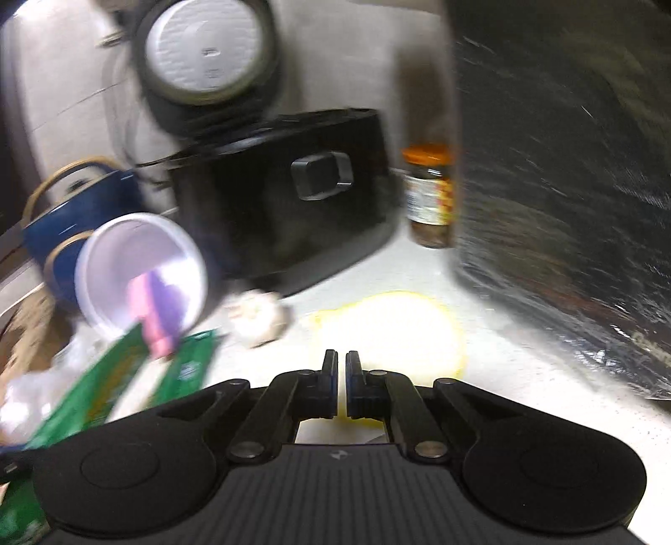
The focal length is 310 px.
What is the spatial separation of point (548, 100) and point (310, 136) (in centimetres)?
19.2

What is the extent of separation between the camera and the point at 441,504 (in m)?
0.041

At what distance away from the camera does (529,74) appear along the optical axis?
0.390 ft

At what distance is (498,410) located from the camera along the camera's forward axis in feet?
0.229

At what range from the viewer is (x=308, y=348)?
26.7 cm

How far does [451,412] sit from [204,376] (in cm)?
24.1

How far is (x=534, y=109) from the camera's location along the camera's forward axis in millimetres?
130

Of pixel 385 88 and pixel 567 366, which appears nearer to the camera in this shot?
pixel 567 366

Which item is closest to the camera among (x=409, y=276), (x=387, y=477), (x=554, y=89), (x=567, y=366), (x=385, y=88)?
(x=387, y=477)

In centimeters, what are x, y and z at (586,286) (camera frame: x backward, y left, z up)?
(-14.9, -15.4, -0.2)

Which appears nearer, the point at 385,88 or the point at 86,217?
the point at 86,217

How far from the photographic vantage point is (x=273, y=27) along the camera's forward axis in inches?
15.64

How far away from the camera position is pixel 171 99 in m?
0.381

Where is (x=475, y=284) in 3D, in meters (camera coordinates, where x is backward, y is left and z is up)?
(-0.247, -0.116, -0.001)

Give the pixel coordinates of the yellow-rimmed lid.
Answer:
(390,331)

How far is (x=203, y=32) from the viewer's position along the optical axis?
1.141 feet

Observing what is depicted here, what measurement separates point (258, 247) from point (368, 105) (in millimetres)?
308

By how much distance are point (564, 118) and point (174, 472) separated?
209 mm
